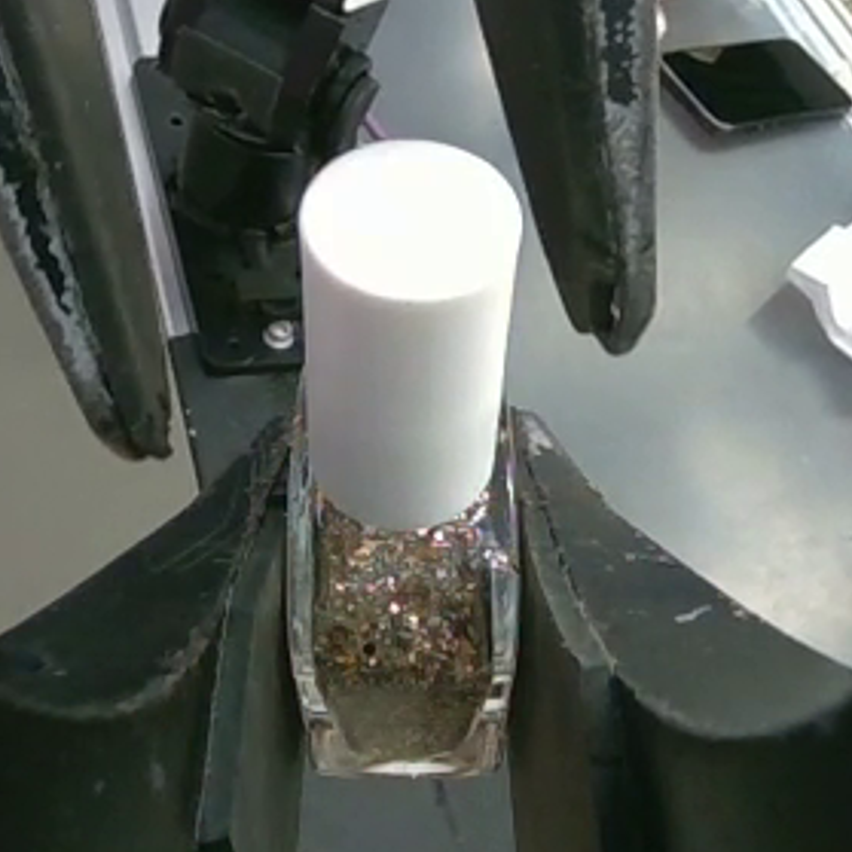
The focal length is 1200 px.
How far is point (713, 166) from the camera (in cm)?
74.1
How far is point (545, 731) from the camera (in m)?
0.089
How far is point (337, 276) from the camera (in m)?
0.079
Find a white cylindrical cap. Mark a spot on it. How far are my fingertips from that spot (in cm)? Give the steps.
Where the fingertips would meet: pixel (405, 440), depth ≈ 14.9 cm
White cylindrical cap: pixel (413, 224), depth ≈ 8.2 cm
Forward = object depth − fingertip depth = 8.2 − 14.9 = -6.7 cm
Right of the fingertips ≈ 0.0 cm
Down from the fingertips ≈ -2.3 cm
Distance = √(forward² + right² + down²) = √((-6.7)² + 0.0² + (-2.3)²) = 7.1 cm
